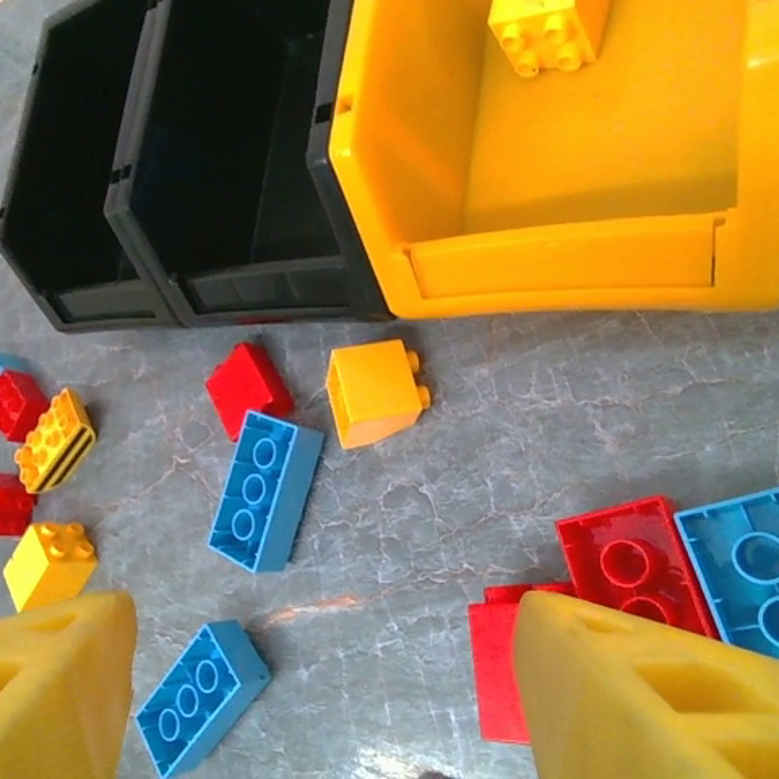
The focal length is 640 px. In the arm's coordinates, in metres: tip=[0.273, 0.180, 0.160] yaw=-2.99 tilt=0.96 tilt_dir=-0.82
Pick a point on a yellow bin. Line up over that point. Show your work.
Yellow bin: at (622, 182)
Spot straight below the gripper: (609, 594)
Error right in the picture ≈ 0.022 m
Error up in the picture ≈ 0.138 m
Picture right, in the arm's axes = (cos(yaw), sin(yaw)) = (cos(-2.99), sin(-2.99)) = (-0.989, -0.151)
Picture up, in the arm's axes = (-sin(yaw), cos(yaw)) = (0.151, -0.989)
Move = error right × picture right + error up × picture up = 0.022 × (-0.989, -0.151) + 0.138 × (0.151, -0.989) = (-0.001, -0.140) m
Target = tip + move = (0.273, 0.180) + (-0.001, -0.140) = (0.272, 0.040) m
Length of the move = √((-0.001)² + (-0.140)²) = 0.140 m
Already lined up (within 0.02 m)? 0.140 ≥ 0.02, so no
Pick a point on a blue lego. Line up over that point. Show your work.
Blue lego: at (258, 518)
Spot straight below the gripper: (609, 594)
Error right in the picture ≈ -0.133 m
Error up in the picture ≈ 0.029 m
Picture right, in the arm's axes = (cos(yaw), sin(yaw)) = (cos(-2.99), sin(-2.99)) = (-0.989, -0.151)
Picture up, in the arm's axes = (-sin(yaw), cos(yaw)) = (0.151, -0.989)
Move = error right × picture right + error up × picture up = -0.133 × (-0.989, -0.151) + 0.029 × (0.151, -0.989) = (0.136, -0.009) m
Target = tip + move = (0.273, 0.180) + (0.136, -0.009) = (0.409, 0.171) m
Length of the move = √(0.136² + (-0.009)²) = 0.136 m
Already lined up (within 0.02 m)? 0.136 ≥ 0.02, so no
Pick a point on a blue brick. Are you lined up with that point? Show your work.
Blue brick: at (218, 674)
Spot straight below the gripper: (609, 594)
Error right in the picture ≈ -0.154 m
Error up in the picture ≈ -0.034 m
Picture right, in the arm's axes = (cos(yaw), sin(yaw)) = (cos(-2.99), sin(-2.99)) = (-0.989, -0.151)
Picture up, in the arm's axes = (-sin(yaw), cos(yaw)) = (0.151, -0.989)
Move = error right × picture right + error up × picture up = -0.154 × (-0.989, -0.151) + (-0.034) × (0.151, -0.989) = (0.147, 0.057) m
Target = tip + move = (0.273, 0.180) + (0.147, 0.057) = (0.420, 0.237) m
Length of the move = √(0.147² + 0.057²) = 0.158 m
Lined up (within 0.02 m)? 0.158 ≥ 0.02, so no
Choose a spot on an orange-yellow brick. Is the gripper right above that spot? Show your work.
Orange-yellow brick: at (542, 33)
Spot straight below the gripper: (609, 594)
Error right in the picture ≈ 0.010 m, ignoring height (the point only appears left of the landing spot because of the viewpoint)
Error up in the picture ≈ 0.192 m
Picture right, in the arm's axes = (cos(yaw), sin(yaw)) = (cos(-2.99), sin(-2.99)) = (-0.989, -0.151)
Picture up, in the arm's axes = (-sin(yaw), cos(yaw)) = (0.151, -0.989)
Move = error right × picture right + error up × picture up = 0.010 × (-0.989, -0.151) + 0.192 × (0.151, -0.989) = (0.019, -0.191) m
Target = tip + move = (0.273, 0.180) + (0.019, -0.191) = (0.292, -0.011) m
Length of the move = √(0.019² + (-0.191)²) = 0.192 m
Lined up (within 0.02 m)? 0.192 ≥ 0.02, so no
